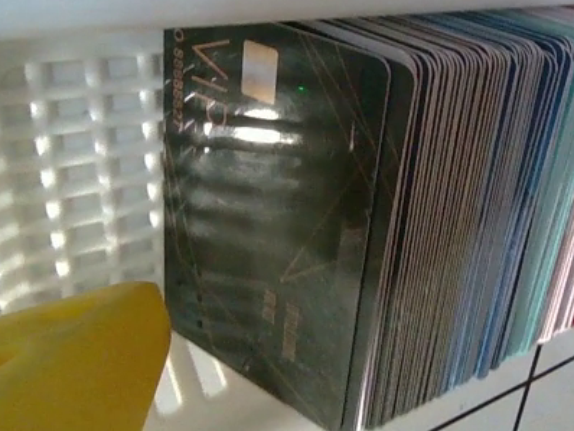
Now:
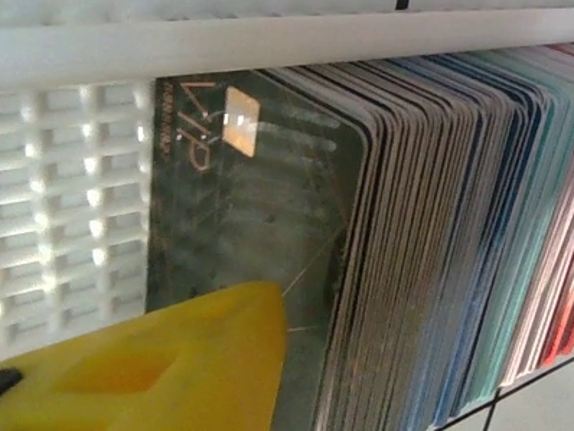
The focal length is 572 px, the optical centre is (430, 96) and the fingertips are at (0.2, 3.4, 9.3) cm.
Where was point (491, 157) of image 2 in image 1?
[523, 104]
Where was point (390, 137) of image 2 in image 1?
[430, 77]
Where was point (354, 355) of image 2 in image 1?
[401, 295]
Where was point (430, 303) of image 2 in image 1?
[470, 248]
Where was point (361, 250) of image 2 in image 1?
[405, 187]
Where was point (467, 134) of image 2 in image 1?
[501, 80]
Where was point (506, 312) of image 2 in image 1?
[543, 263]
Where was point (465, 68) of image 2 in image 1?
[494, 23]
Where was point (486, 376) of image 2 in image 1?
[525, 328]
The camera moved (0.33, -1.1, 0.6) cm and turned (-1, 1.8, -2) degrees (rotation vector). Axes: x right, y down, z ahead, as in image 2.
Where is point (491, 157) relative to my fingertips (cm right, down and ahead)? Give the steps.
Match in image 1: (523, 104)
Lens distortion: small
With the camera's turn undone = (523, 104) rotated by (1, -1.8, 2) degrees = (504, 97)
Shift in y = 97 - 157 = -60 px
Pixels from centre = 97 - 96 = 1 px
Depth = (focal length * move down - pixels from centre * move ahead) / shift = (572 * (-1.1) - 1 * 0.6) / (-60) = (-629.2 - 0.6) / (-60) = -629.8 / (-60) = 10.5 cm
Right of the camera = (x - centre x) * depth / focal length = (491 - 430) * 10.5 / 572 = 1.1 cm
Down from the camera = (y - centre y) * depth / focal length = (157 - 96) * 10.5 / 572 = 1.1 cm
Offset = (right, down, depth) - fingertips = (1.1, 1.1, 10.5) - (0.2, 3.4, 9.3) = (0.9, -2.3, 1.2) cm
Would closing now pinch that exact spot? no
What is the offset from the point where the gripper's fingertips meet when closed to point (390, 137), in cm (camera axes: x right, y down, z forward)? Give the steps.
Match in image 1: (430, 77)
Lens distortion: small
With the camera's turn undone = (430, 77) rotated by (1, -1.8, 2) degrees = (413, 67)
Shift in y = 67 - 137 = -70 px
Pixels from centre = 67 - 96 = -29 px
Depth = (focal length * move down - pixels from centre * move ahead) / shift = (572 * (-1.1) - (-29) * 0.6) / (-70) = (-629.2 - (-17.4)) / (-70) = -611.8 / (-70) = 8.7 cm
Right of the camera = (x - centre x) * depth / focal length = (390 - 430) * 8.7 / 572 = -0.6 cm
Down from the camera = (y - centre y) * depth / focal length = (137 - 96) * 8.7 / 572 = 0.6 cm
Offset = (right, down, depth) - fingertips = (-0.6, 0.6, 8.7) - (0.2, 3.4, 9.3) = (-0.8, -2.8, -0.6) cm
Would closing now pinch that exact spot? no
